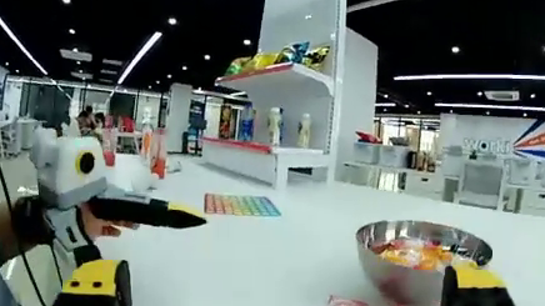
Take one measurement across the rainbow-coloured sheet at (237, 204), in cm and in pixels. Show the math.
Actual span: about 21.0 cm
Endpoints: (205, 203), (276, 207)
Span in pixels = sqrt((276 - 205)^2 + (207 - 203)^2) = 71 px
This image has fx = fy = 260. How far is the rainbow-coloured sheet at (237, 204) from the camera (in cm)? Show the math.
Depth = focal length * actual span / span in pixels = 260 * 21.0 / 71 = 76.9 cm
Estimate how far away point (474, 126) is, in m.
6.074
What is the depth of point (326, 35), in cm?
134.9
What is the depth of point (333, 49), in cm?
131.8
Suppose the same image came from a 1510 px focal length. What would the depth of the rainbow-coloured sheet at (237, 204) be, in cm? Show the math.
Depth = focal length * actual span / span in pixels = 1510 * 21.0 / 71 = 446.6 cm
